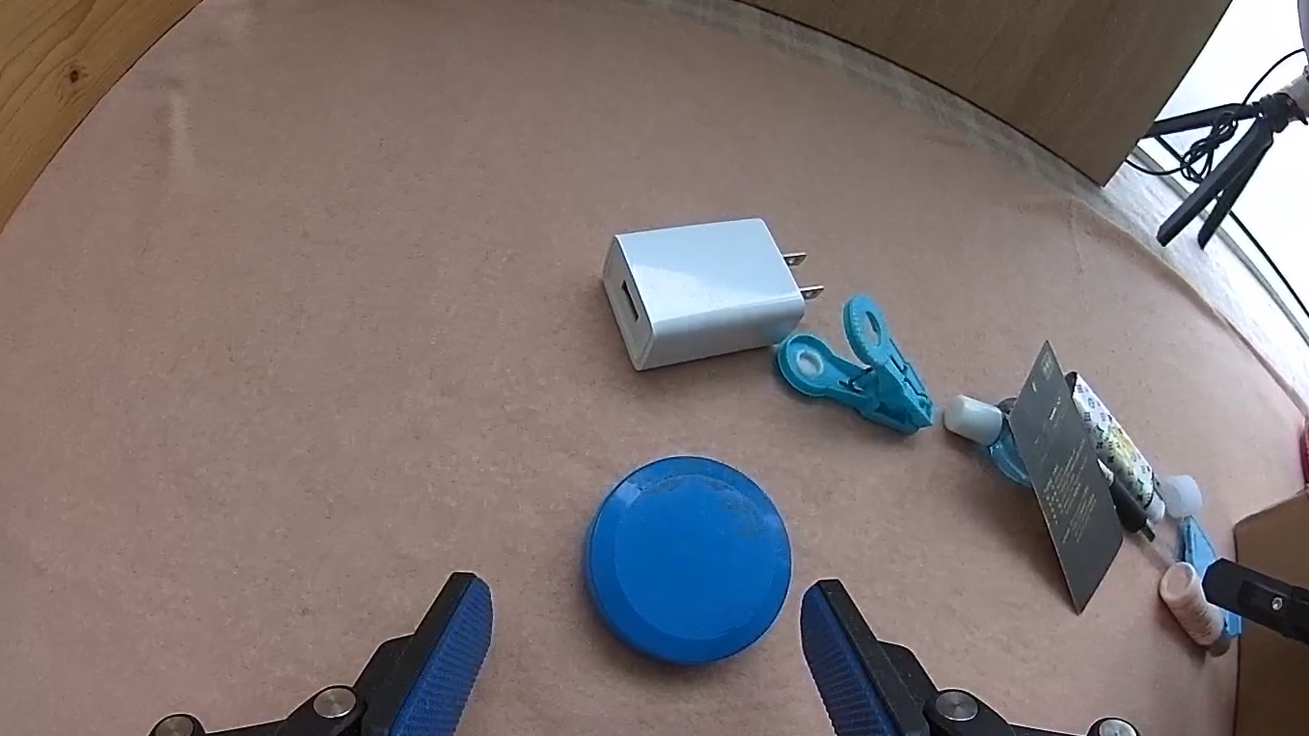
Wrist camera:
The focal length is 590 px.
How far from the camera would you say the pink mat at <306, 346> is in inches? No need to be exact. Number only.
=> 6
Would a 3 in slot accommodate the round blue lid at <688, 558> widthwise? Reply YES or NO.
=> YES
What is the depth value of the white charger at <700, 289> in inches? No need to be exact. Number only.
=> 6
